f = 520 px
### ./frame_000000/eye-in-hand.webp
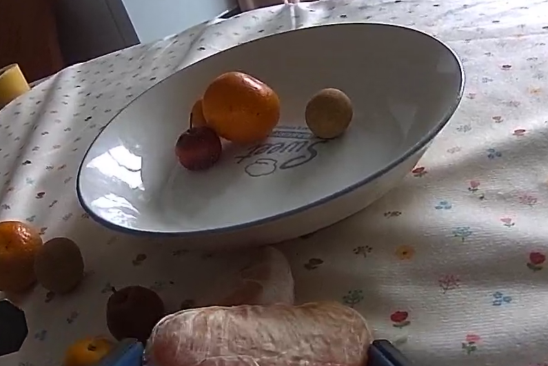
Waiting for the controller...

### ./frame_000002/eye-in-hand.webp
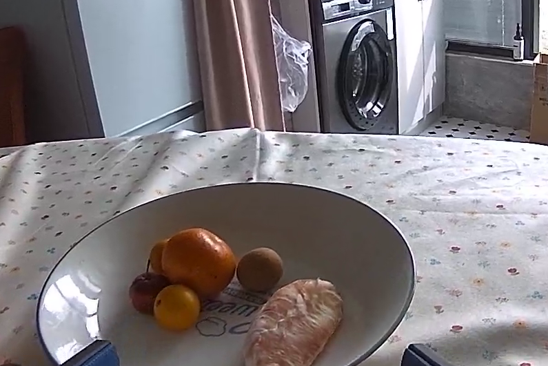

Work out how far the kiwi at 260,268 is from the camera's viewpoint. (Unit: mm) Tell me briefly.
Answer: Maybe 299 millimeters.
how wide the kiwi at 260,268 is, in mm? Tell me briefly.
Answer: 28 millimeters, roughly.
